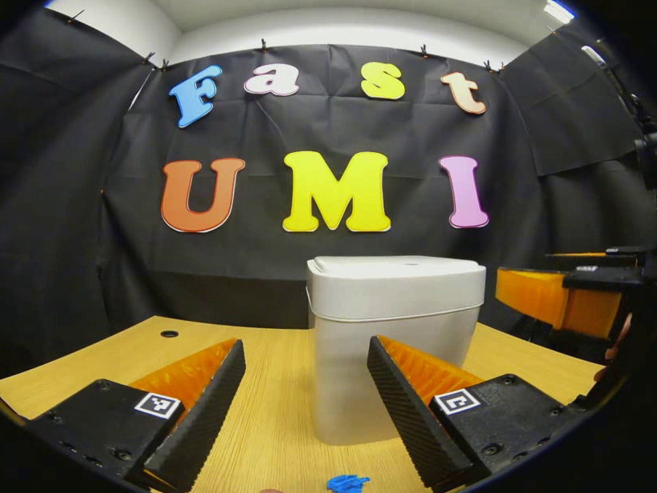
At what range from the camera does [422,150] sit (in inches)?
32.55

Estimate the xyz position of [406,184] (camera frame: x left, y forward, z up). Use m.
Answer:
(-0.270, 0.819, 0.236)

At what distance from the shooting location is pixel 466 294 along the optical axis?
0.712ft

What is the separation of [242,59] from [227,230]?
0.841m

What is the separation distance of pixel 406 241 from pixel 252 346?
1.891 feet

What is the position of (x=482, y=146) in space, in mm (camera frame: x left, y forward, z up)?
(-590, 765, 412)

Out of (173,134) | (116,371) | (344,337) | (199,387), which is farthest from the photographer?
(173,134)

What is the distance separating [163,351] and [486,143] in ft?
4.105

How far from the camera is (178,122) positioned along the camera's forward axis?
2.394 feet

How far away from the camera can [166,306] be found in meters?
0.713

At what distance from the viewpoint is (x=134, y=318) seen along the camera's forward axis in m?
0.682

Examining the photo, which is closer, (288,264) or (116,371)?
(116,371)

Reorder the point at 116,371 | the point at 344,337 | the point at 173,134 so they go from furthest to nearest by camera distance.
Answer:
the point at 173,134
the point at 116,371
the point at 344,337

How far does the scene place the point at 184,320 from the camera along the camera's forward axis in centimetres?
71.4

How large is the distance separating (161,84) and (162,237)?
774 mm

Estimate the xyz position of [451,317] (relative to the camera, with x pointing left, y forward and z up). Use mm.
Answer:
(-118, 216, -77)

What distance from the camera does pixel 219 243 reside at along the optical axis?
0.734 m

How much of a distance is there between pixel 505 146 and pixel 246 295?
3.634 ft

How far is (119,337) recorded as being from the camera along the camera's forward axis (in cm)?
45.8

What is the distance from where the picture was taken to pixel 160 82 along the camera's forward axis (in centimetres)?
69.7

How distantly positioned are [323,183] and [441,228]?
43.0 centimetres

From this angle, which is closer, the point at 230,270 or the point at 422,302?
the point at 422,302

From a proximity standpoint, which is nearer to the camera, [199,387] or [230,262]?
[199,387]
